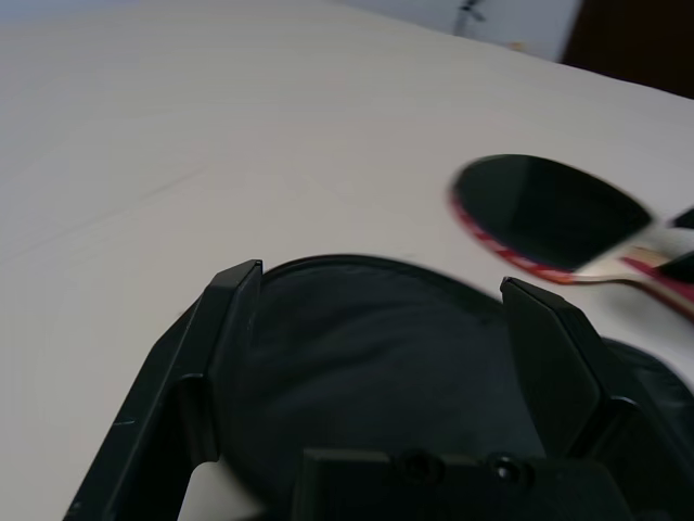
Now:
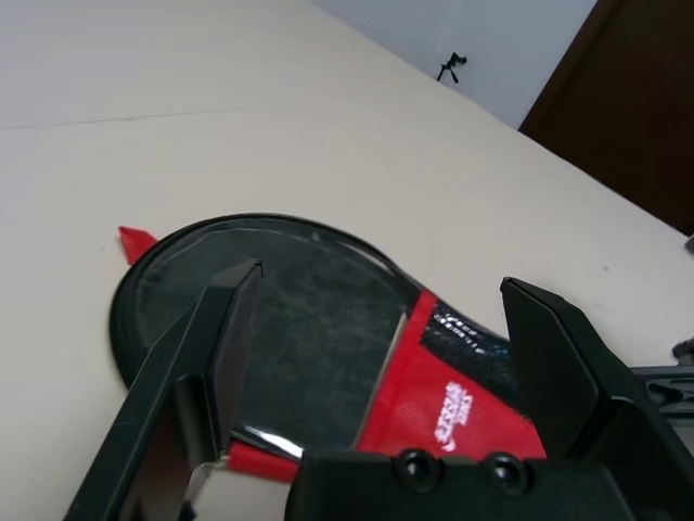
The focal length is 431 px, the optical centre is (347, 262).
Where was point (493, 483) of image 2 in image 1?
on the gripper
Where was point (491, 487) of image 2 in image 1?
on the gripper
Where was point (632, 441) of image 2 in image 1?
on the gripper
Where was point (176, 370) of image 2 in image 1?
on the gripper
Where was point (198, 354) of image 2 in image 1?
on the gripper
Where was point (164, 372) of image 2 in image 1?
on the gripper
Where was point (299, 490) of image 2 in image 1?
on the gripper
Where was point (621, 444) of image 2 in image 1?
on the gripper
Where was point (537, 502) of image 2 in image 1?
on the gripper
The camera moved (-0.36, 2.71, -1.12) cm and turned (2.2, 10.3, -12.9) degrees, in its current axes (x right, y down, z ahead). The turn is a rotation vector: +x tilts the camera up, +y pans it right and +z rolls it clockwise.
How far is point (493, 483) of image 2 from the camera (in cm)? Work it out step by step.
Match in image 1: it moves with the camera, so can't triangulate
Depth by eye ≈ 5.8 cm
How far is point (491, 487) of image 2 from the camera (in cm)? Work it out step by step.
Match in image 1: it moves with the camera, so can't triangulate
Depth by eye ≈ 5.8 cm
